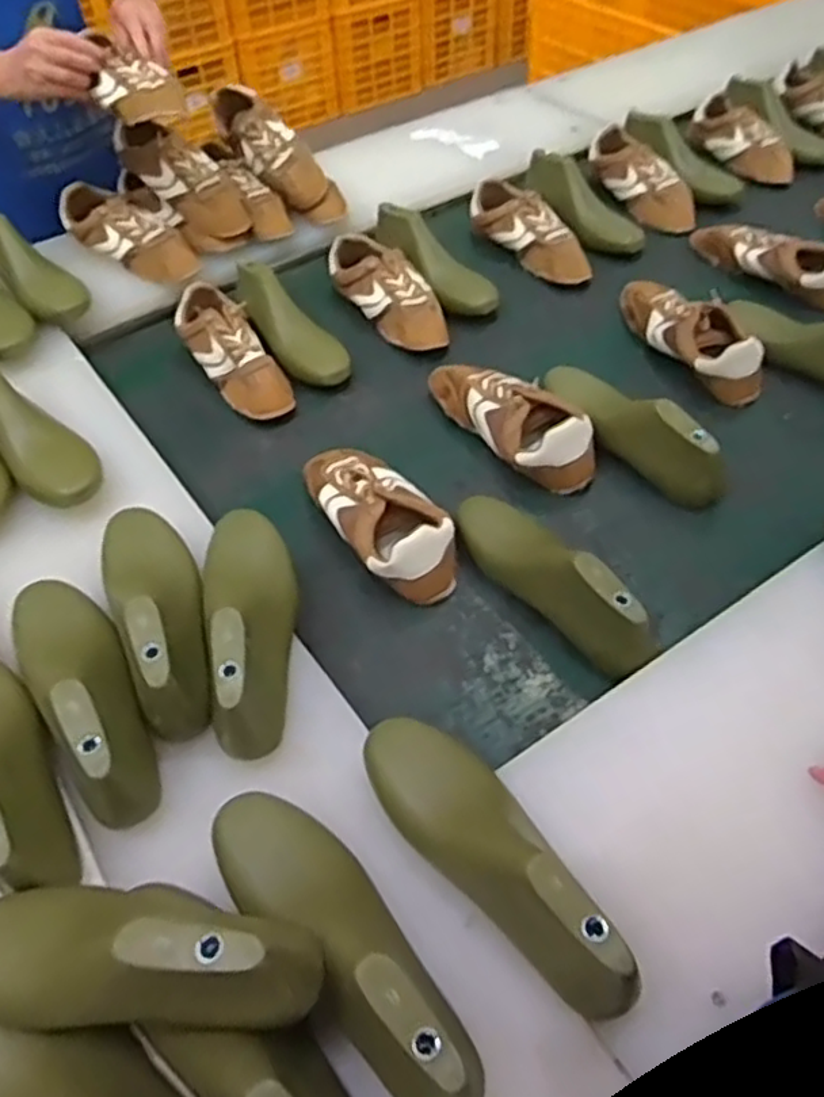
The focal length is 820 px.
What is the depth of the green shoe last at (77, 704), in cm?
68.2
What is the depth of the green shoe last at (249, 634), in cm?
73.2
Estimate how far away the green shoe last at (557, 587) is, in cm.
79.5
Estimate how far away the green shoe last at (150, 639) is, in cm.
73.5
